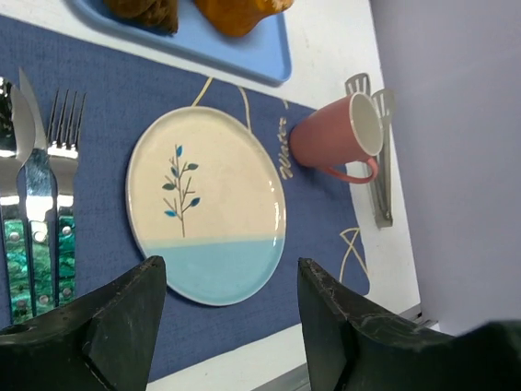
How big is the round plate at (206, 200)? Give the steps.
Physical size: about 20.5 cm
Edges: (162, 117), (251, 295)
Size in pixels = sqrt((251 - 162)^2 + (295 - 117)^2) = 199 px
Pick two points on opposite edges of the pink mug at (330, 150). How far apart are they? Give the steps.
Physical size: about 11.3 cm
Edges: (302, 164), (381, 128)
Size in pixels = sqrt((381 - 302)^2 + (164 - 128)^2) = 87 px
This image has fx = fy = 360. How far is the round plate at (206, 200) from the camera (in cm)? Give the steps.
Distance from the camera = focal length * physical size / size in pixels = 360 * 20.5 / 199 = 37.1 cm
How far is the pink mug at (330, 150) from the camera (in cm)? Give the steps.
Distance from the camera = focal length * physical size / size in pixels = 360 * 11.3 / 87 = 46.8 cm
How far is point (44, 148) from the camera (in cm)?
27.6
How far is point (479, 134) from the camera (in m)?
0.70
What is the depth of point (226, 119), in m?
0.41
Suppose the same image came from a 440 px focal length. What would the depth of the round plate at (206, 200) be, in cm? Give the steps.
Distance from the camera = focal length * physical size / size in pixels = 440 * 20.5 / 199 = 45.3 cm
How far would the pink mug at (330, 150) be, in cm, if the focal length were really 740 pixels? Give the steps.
Distance from the camera = focal length * physical size / size in pixels = 740 * 11.3 / 87 = 96.1 cm
